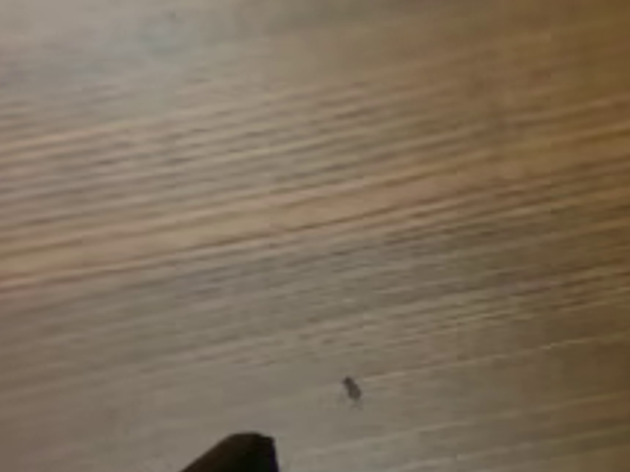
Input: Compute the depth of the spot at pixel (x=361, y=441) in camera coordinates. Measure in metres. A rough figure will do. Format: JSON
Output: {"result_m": 0.24}
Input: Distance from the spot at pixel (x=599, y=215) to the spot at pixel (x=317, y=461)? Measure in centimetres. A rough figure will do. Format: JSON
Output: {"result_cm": 9}
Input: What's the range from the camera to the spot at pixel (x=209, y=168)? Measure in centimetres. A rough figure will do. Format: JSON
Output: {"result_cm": 23}
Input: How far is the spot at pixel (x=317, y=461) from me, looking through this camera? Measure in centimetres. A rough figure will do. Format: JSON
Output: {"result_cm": 25}
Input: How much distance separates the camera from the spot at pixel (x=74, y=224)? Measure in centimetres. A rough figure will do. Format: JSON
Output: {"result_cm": 25}
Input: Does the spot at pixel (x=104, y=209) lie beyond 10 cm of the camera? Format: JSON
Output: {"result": true}
